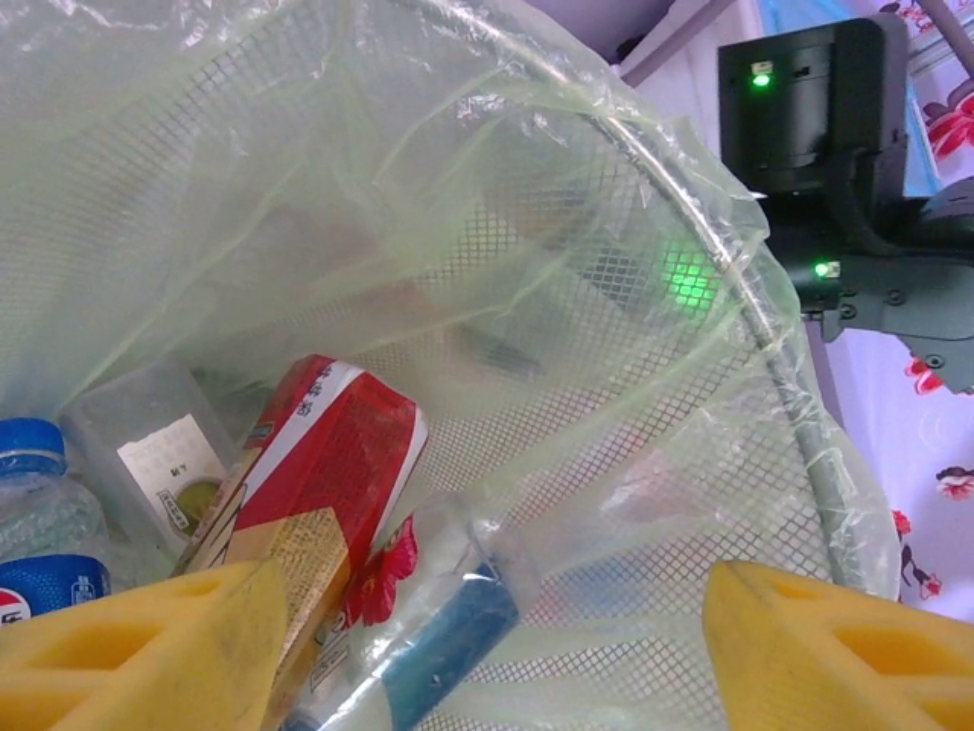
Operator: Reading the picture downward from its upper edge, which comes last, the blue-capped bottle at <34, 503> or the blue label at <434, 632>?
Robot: The blue label
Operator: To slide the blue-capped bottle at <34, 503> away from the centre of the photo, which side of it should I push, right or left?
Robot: Right
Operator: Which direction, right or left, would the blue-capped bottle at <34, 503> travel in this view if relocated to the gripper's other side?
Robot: Right
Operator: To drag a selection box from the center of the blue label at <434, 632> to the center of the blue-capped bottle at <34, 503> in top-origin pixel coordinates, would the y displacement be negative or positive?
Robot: Negative
